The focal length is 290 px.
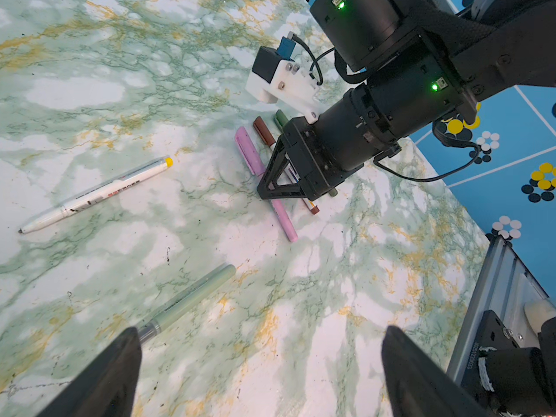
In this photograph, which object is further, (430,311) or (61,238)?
(430,311)

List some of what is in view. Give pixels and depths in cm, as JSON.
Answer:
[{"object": "grey-green pen", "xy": [186, 300], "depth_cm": 24.1}]

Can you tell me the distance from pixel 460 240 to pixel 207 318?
47.8 cm

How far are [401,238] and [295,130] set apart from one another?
0.903 ft

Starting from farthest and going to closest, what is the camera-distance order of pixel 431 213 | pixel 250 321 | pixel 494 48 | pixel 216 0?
1. pixel 431 213
2. pixel 216 0
3. pixel 250 321
4. pixel 494 48

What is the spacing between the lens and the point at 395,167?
53.5cm

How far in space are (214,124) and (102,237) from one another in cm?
17.4

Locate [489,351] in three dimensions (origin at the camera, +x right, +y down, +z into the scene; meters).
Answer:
(0.268, 0.169, 0.416)

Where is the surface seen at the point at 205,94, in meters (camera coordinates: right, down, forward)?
(-0.091, -0.137, 0.353)

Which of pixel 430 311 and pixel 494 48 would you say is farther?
pixel 430 311

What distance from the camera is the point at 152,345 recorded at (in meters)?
0.224

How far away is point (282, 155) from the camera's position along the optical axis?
28.1 centimetres

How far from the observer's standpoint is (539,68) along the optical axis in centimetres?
16.9

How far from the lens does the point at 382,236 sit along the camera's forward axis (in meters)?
0.426

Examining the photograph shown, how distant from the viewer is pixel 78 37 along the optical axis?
28.4cm

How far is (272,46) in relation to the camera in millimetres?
484

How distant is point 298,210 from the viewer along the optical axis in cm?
36.0

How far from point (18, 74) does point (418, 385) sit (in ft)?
1.146
